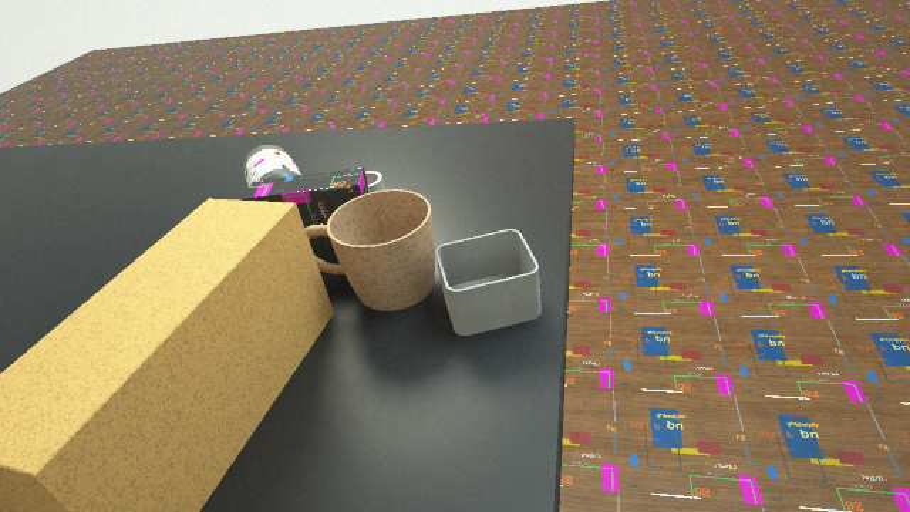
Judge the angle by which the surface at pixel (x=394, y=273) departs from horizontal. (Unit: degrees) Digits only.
84
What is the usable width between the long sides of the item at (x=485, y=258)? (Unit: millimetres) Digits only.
62
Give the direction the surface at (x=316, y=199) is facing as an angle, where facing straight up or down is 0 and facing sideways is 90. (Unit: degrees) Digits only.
90
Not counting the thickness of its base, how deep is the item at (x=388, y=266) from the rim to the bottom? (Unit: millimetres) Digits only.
73
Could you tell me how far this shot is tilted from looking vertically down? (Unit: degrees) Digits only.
54
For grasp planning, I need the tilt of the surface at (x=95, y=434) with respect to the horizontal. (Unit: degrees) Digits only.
90
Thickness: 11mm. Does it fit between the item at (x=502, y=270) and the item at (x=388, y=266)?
no
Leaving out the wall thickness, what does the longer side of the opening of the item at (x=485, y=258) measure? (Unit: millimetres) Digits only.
71
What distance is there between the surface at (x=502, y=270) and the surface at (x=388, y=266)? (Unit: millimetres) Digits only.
110
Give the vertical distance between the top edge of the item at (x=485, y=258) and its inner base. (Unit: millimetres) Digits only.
45
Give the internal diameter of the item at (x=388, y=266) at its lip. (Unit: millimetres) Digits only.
85
